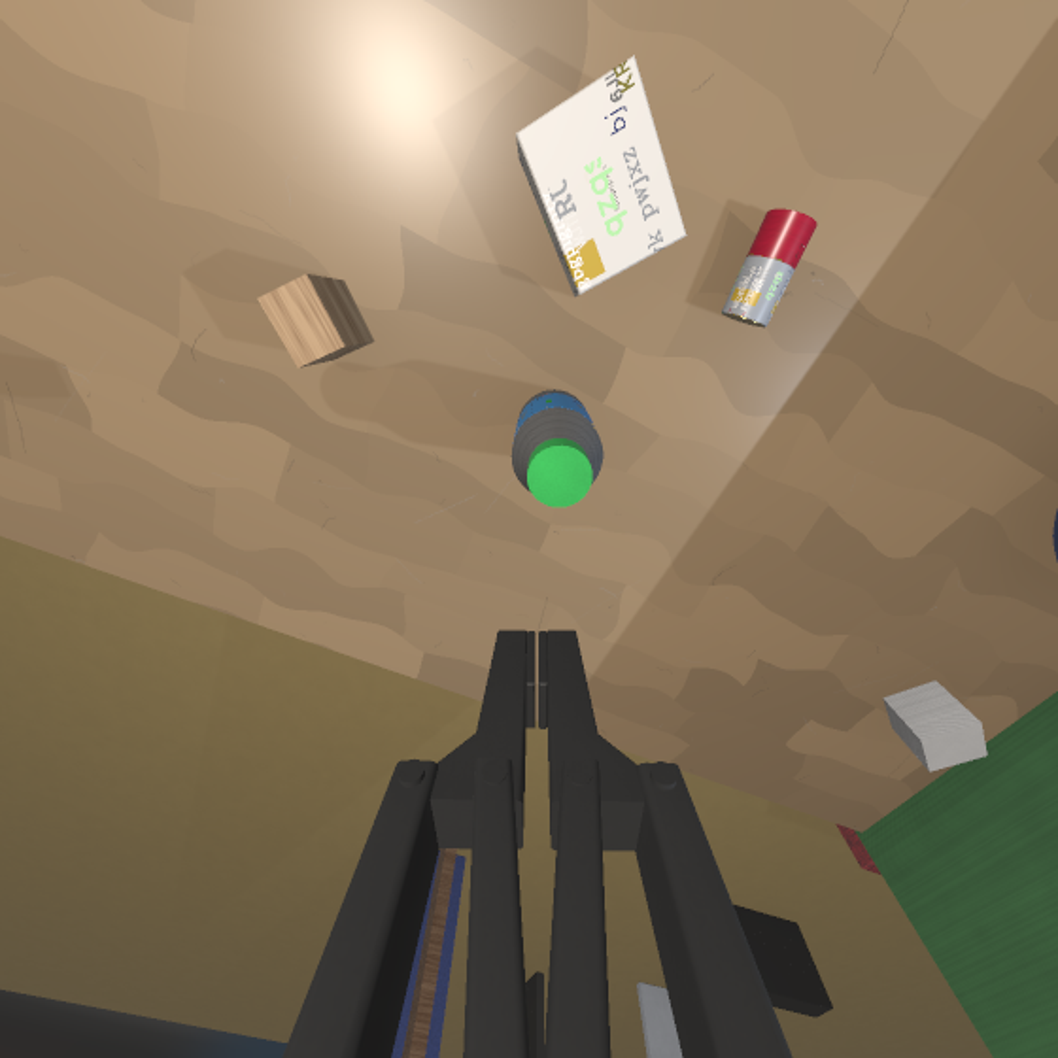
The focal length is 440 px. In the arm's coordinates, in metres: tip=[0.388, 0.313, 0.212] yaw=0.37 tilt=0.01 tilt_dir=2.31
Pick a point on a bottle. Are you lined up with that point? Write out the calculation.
Bottle: at (558, 456)
Spot straight below the gripper: (538, 493)
Offset right in the picture ≈ 0.008 m
Offset up in the picture ≈ 0.027 m
Picture right, in the arm's axes = (cos(yaw), sin(yaw)) = (cos(0.37), sin(0.37)) = (0.932, 0.362)
Picture up, in the arm's axes = (-sin(yaw), cos(yaw)) = (-0.362, 0.932)
Move = offset right × picture right + offset up × picture up = 0.008 × (0.932, 0.362) + 0.027 × (-0.362, 0.932) = (-0.002, 0.028) m
Goal = tip + move = (0.388, 0.313) + (-0.002, 0.028) = (0.386, 0.341) m
Distance to move = √((-0.002)² + 0.028²) = 0.028 m
Lined up (within 0.02 m)? 0.028 ≥ 0.02, so no
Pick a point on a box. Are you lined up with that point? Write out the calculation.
Box: at (601, 178)
Spot straight below the gripper: (538, 493)
Offset right in the picture ≈ 0.029 m
Offset up in the picture ≈ 0.140 m
Picture right, in the arm's axes = (cos(yaw), sin(yaw)) = (cos(0.37), sin(0.37)) = (0.932, 0.362)
Picture up, in the arm's axes = (-sin(yaw), cos(yaw)) = (-0.362, 0.932)
Move = offset right × picture right + offset up × picture up = 0.029 × (0.932, 0.362) + 0.140 × (-0.362, 0.932) = (-0.024, 0.141) m
Goal = tip + move = (0.388, 0.313) + (-0.024, 0.141) = (0.364, 0.454) m
Distance to move = √((-0.024)² + 0.141²) = 0.143 m
Lined up (within 0.02 m)? 0.143 ≥ 0.02, so no
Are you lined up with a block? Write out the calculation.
Block: at (316, 320)
Spot straight below the gripper: (538, 493)
Offset right in the picture ≈ -0.114 m
Offset up in the picture ≈ 0.082 m
Picture right, in the arm's axes = (cos(yaw), sin(yaw)) = (cos(0.37), sin(0.37)) = (0.932, 0.362)
Picture up, in the arm's axes = (-sin(yaw), cos(yaw)) = (-0.362, 0.932)
Move = offset right × picture right + offset up × picture up = -0.114 × (0.932, 0.362) + 0.082 × (-0.362, 0.932) = (-0.136, 0.035) m
Goal = tip + move = (0.388, 0.313) + (-0.136, 0.035) = (0.252, 0.348) m
Distance to move = √((-0.136)² + 0.035²) = 0.140 m
Lined up (within 0.02 m)? 0.140 ≥ 0.02, so no
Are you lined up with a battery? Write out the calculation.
Battery: at (769, 267)
Spot straight below the gripper: (538, 493)
Offset right in the picture ≈ 0.119 m
Offset up in the picture ≈ 0.105 m
Picture right, in the arm's axes = (cos(yaw), sin(yaw)) = (cos(0.37), sin(0.37)) = (0.932, 0.362)
Picture up, in the arm's axes = (-sin(yaw), cos(yaw)) = (-0.362, 0.932)
Move = offset right × picture right + offset up × picture up = 0.119 × (0.932, 0.362) + 0.105 × (-0.362, 0.932) = (0.073, 0.141) m
Goal = tip + move = (0.388, 0.313) + (0.073, 0.141) = (0.461, 0.454) m
Distance to move = √(0.073² + 0.141²) = 0.159 m
Lined up (within 0.02 m)? 0.159 ≥ 0.02, so no
